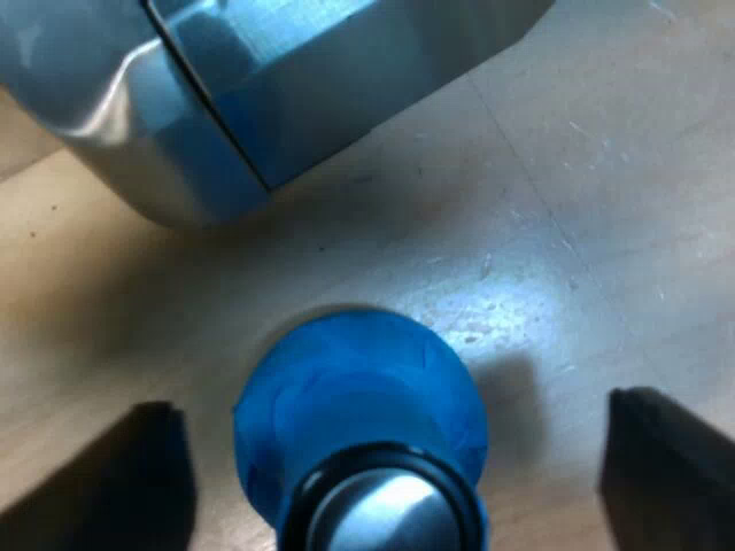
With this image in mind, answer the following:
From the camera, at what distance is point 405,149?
150 mm

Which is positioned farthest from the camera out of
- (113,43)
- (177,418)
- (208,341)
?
(208,341)

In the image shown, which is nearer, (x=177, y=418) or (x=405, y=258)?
(x=177, y=418)

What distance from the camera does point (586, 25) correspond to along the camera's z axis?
152mm

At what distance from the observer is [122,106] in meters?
0.095

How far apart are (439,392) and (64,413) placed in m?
0.078

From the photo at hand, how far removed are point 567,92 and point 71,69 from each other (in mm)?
102

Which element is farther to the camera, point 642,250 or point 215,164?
point 642,250

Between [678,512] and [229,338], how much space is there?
0.302 feet

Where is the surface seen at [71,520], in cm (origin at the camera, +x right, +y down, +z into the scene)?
(-3.5, 2.6, 8.1)

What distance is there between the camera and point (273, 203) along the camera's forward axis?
0.148 metres

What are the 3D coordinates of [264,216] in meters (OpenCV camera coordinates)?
(-0.024, -0.016, 0.148)

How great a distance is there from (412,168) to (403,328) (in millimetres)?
37

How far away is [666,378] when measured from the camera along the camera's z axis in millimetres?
155

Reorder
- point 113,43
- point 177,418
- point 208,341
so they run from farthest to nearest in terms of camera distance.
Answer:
point 208,341 → point 177,418 → point 113,43

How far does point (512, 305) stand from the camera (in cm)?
15.2

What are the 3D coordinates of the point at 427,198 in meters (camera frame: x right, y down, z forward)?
(0.011, -0.021, 0.151)

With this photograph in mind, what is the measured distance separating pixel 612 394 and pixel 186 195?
0.257 feet

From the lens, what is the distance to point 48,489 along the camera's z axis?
8.7cm

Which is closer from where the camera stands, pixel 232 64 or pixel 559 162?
pixel 232 64

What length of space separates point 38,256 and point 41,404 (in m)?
0.031

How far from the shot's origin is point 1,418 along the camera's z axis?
5.73 inches

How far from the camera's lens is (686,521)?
93 mm
